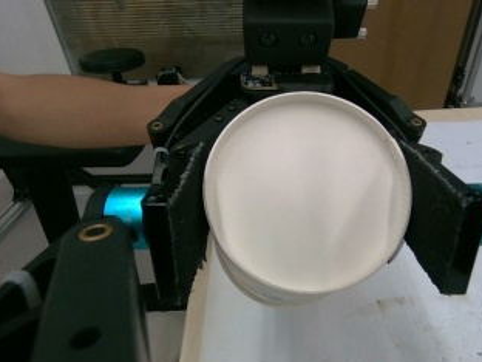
Prompt: Say the depth of the white paper cup. Answer in millimeters.
Response: 92

Prompt: Looking at the picture, what's the actual width of the white paper cup in millimeters?
Response: 56

